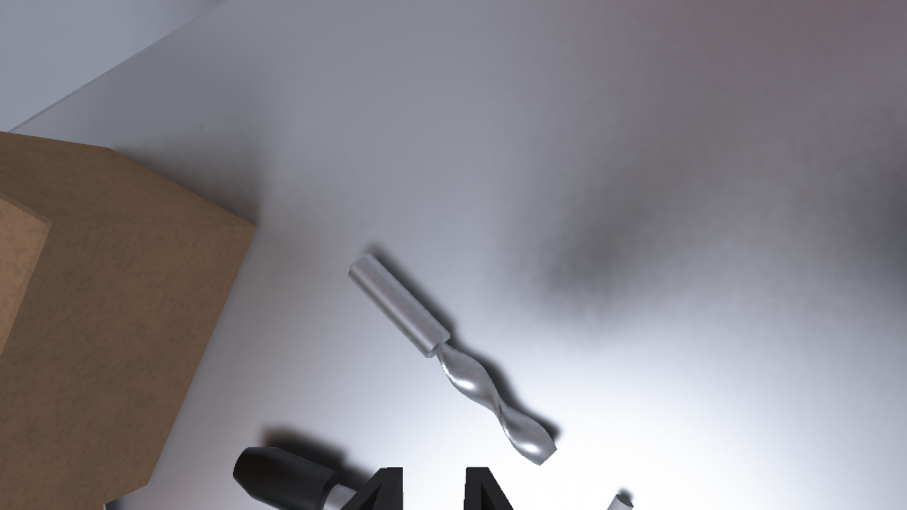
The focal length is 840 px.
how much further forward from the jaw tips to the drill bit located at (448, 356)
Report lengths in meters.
0.062 meters.
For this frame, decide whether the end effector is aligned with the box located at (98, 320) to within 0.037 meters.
No.
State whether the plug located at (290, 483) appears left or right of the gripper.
The plug located at (290, 483)? left.
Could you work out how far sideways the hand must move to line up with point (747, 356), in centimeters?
About 7.3 centimeters to the right, I think.
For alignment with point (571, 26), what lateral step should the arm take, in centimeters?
About 3.1 centimeters to the right, I think.
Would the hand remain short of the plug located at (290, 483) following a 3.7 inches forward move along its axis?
No.
